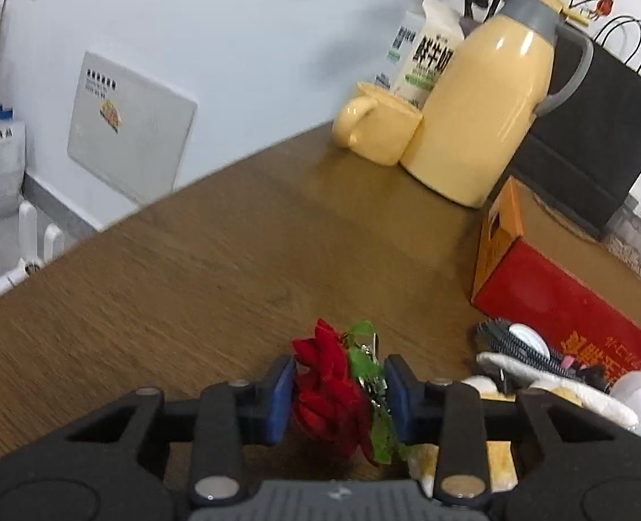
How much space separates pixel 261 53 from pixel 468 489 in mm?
876

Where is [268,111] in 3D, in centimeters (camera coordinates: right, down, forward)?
(-11.0, -30.9, 83.4)

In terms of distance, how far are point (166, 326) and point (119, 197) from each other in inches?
40.51

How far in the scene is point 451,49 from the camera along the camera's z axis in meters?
0.530

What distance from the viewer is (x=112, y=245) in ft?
0.713

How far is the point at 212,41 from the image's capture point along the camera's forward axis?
2.653 ft

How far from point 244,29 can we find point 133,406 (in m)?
0.866

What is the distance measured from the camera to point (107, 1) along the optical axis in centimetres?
84.1

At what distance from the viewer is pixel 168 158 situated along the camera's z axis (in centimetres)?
95.7

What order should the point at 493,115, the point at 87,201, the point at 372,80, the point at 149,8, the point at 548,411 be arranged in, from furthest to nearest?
the point at 87,201
the point at 149,8
the point at 372,80
the point at 493,115
the point at 548,411

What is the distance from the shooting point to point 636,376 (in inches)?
8.60

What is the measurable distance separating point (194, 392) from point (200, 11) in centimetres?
88.8

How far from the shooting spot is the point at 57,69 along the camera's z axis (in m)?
0.978

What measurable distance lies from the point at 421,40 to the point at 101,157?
90.8 cm

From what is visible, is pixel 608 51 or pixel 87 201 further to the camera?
pixel 87 201

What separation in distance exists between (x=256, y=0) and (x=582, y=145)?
2.220 feet

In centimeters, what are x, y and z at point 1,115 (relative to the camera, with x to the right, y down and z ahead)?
(-107.5, -47.9, 104.4)

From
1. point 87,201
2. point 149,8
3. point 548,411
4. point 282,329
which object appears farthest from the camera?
point 87,201

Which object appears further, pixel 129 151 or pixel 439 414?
pixel 129 151

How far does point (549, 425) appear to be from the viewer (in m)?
0.076

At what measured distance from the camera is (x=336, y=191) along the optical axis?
0.398m

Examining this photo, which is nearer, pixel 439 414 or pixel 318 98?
pixel 439 414

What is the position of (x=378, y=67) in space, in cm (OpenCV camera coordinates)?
(10.5, -36.1, 72.6)
